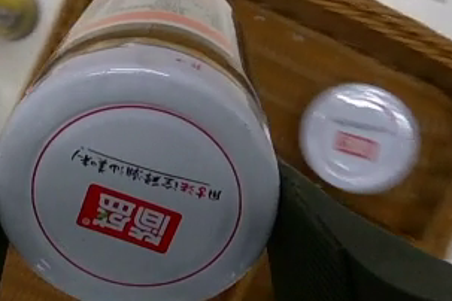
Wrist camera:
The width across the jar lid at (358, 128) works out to 0.064 m.
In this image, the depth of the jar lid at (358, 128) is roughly 0.328 m.
